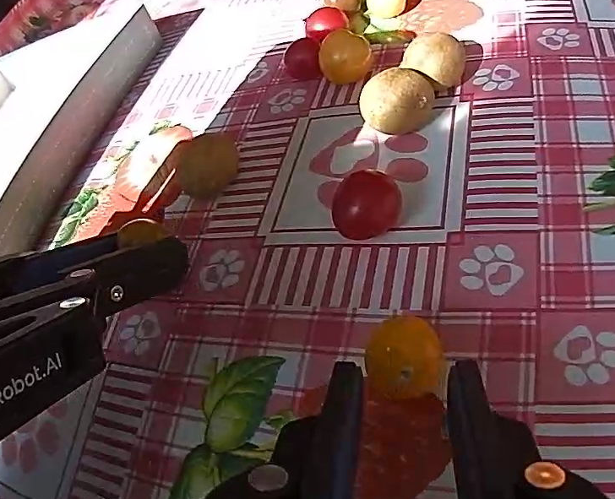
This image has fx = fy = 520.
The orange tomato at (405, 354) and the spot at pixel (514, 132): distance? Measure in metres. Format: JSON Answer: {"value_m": 0.098}
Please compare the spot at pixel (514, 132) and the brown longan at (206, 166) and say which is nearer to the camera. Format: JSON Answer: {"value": "spot at pixel (514, 132)"}
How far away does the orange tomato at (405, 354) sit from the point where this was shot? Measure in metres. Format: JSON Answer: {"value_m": 0.129}
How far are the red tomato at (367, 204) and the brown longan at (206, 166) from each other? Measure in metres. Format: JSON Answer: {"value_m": 0.076}
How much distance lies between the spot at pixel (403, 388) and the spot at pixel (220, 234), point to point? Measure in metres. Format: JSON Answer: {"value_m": 0.102}
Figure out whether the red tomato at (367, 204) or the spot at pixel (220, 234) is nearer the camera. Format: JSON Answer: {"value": "red tomato at (367, 204)"}
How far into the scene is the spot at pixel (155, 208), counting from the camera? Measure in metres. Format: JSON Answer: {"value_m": 0.229}
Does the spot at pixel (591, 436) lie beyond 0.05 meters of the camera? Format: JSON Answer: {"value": true}
